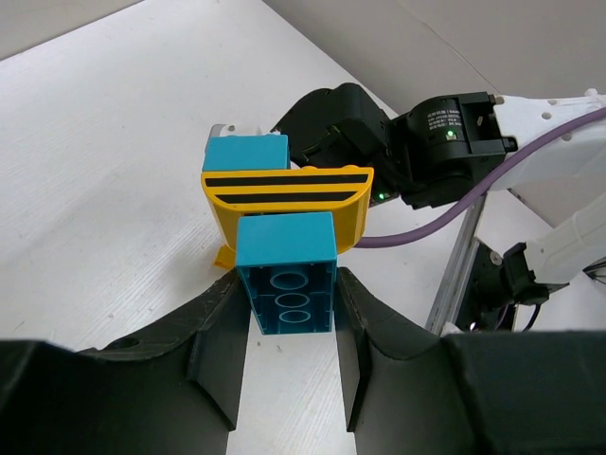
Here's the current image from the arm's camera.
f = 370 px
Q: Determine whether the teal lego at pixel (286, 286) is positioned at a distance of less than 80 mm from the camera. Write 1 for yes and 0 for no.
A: 0
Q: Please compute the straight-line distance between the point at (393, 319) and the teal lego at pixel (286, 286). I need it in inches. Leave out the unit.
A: 2
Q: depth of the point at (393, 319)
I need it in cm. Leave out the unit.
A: 9
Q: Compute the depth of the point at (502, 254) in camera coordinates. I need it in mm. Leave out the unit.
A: 724
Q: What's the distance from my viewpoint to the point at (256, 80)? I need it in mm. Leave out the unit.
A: 651
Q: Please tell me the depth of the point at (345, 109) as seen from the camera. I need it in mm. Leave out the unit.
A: 258
